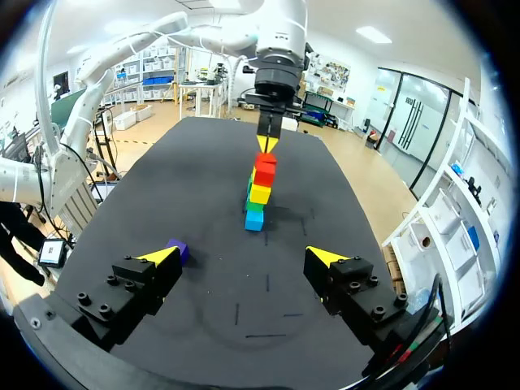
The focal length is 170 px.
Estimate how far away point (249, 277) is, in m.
0.250
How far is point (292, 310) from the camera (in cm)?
21.1
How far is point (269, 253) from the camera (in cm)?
29.0
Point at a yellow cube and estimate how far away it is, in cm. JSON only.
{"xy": [261, 194], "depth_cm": 29.0}
